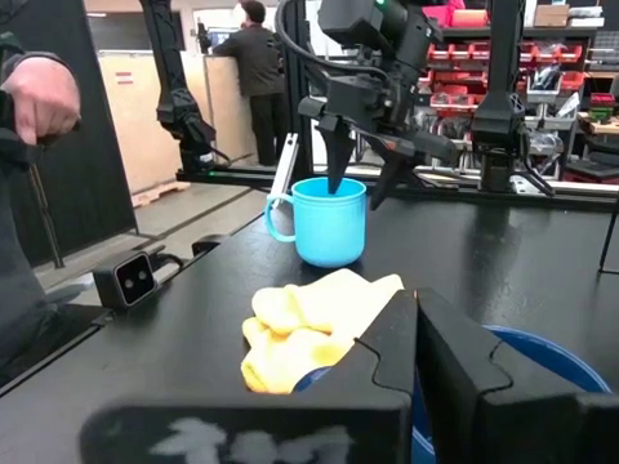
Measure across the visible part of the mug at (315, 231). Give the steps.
Real size ≈ 10.7 cm
Edges: (315, 178), (315, 264)
Apparent size = 264 − 178 = 86 px
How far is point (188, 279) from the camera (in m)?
0.489
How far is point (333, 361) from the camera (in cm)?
28.8
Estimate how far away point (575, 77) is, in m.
2.381
